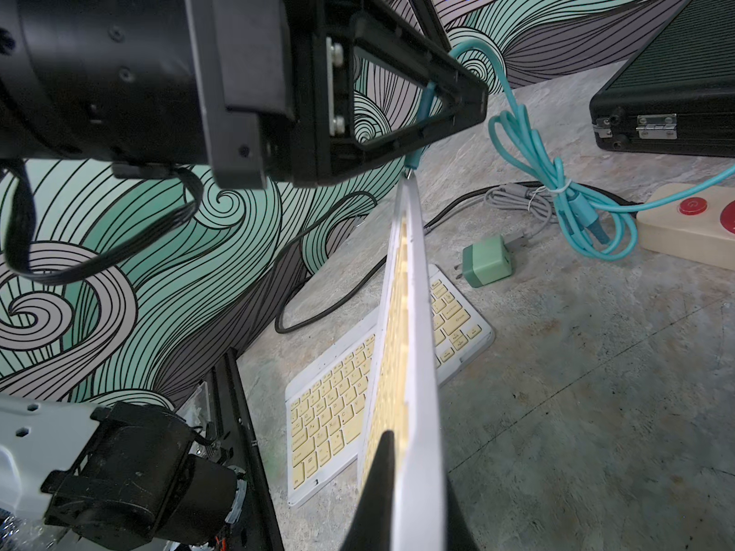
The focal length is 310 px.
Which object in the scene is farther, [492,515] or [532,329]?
[532,329]

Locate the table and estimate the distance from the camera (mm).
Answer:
(621, 382), 193 mm

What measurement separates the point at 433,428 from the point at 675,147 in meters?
0.363

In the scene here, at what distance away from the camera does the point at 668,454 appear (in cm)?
15.8

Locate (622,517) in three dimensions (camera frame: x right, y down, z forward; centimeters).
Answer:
(14.0, 12.4, 15.5)

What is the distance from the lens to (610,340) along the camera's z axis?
21.2 cm

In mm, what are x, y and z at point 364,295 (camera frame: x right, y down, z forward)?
(0, 26, 446)

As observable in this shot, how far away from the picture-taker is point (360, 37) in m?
0.112

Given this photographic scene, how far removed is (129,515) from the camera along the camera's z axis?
255 millimetres

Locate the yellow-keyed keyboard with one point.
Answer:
(408, 334)

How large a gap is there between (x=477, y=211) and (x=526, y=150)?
0.246 m

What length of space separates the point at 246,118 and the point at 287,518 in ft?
1.060

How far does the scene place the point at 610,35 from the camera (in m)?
0.438

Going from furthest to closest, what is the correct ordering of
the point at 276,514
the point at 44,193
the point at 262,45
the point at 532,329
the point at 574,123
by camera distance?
1. the point at 44,193
2. the point at 574,123
3. the point at 276,514
4. the point at 532,329
5. the point at 262,45

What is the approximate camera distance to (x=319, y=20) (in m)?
0.101

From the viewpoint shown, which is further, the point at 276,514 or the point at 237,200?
the point at 237,200

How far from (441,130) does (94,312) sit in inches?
22.99

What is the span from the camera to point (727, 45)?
23.3cm

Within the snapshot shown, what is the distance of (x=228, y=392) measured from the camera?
1.661ft
